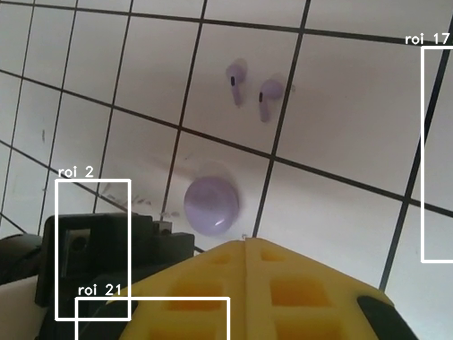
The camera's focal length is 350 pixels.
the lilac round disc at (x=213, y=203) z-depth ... 28.7 cm
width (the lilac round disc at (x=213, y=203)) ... 4.8 cm
